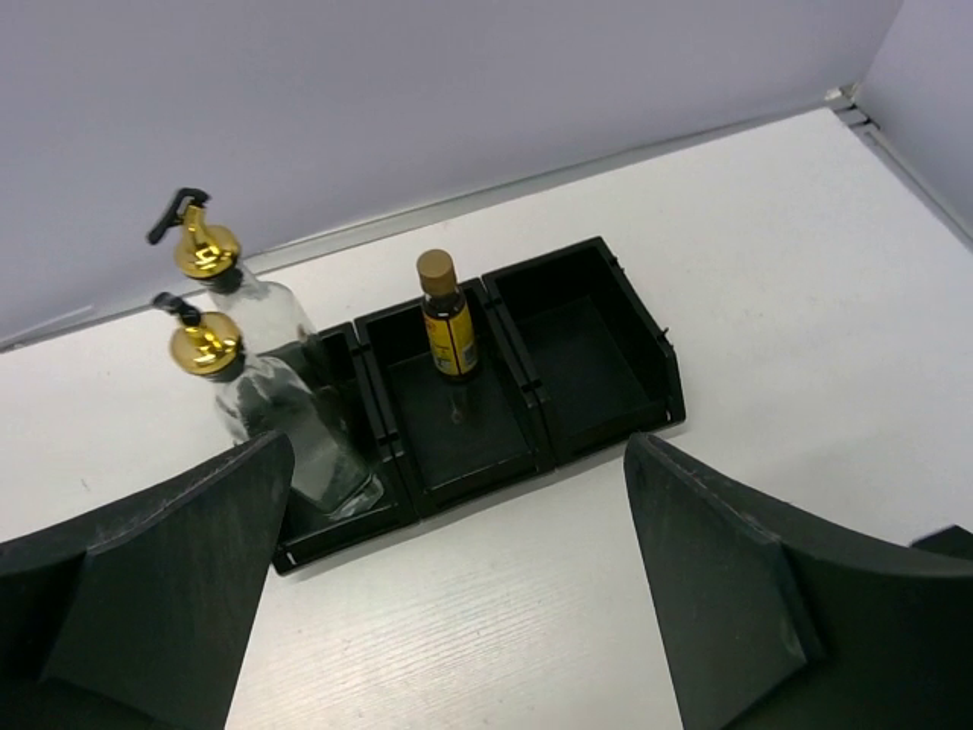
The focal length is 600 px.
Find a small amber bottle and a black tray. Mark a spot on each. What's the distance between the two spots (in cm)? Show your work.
Small amber bottle: pixel (443, 320), depth ≈ 49.0 cm
Black tray: pixel (669, 399), depth ≈ 50.2 cm
Gap across the image ≈ 20.1 cm
Depth gap = 50.2 - 49.0 = 1.2 cm
Distance = sqrt(gap across the image^2 + depth gap^2) = sqrt(20.1^2 + 1.2^2) = 20.1 cm
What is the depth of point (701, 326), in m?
0.585
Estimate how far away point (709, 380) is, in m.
0.556
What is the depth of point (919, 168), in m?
0.691
